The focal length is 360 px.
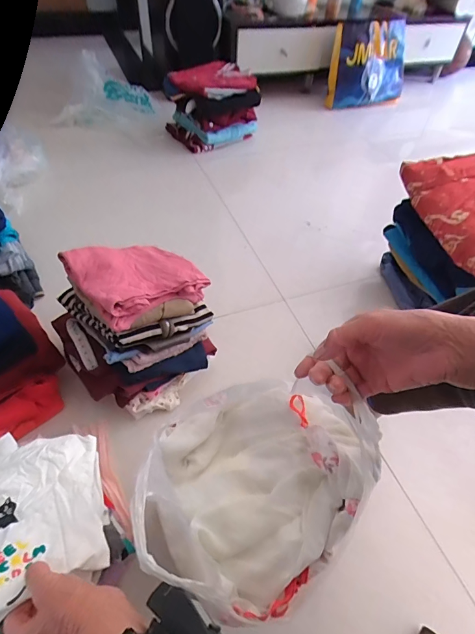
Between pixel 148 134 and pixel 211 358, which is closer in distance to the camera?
pixel 211 358

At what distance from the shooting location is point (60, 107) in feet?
5.269

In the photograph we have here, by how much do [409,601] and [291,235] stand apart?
0.970m

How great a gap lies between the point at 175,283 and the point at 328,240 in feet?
2.353

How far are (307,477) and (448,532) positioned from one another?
34.9 centimetres

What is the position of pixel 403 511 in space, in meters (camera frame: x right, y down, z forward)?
(0.290, 0.340, 0.637)

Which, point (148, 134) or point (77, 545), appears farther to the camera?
point (148, 134)

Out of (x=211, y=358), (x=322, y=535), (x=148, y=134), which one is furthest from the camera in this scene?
(x=148, y=134)

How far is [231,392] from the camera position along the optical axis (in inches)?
19.81

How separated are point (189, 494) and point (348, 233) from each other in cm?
96.9

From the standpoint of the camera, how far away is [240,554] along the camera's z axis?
40.3 cm

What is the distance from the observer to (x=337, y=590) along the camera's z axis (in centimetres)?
56.6

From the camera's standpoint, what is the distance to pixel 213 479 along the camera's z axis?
1.498 ft

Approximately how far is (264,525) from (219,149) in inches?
59.03

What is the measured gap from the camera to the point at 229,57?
5.823 feet

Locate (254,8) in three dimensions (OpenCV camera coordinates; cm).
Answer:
(9.1, -164.0, 193.6)

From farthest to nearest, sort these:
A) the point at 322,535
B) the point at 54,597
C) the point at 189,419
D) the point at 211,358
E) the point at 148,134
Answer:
1. the point at 148,134
2. the point at 211,358
3. the point at 189,419
4. the point at 322,535
5. the point at 54,597

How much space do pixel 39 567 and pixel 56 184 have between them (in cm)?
181.8

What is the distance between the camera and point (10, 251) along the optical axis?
860mm

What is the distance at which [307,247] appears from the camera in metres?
1.212

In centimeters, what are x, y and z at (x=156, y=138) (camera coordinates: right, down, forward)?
(-36.2, -80.0, 163.1)

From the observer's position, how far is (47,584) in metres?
0.350

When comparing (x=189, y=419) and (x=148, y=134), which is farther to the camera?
(x=148, y=134)
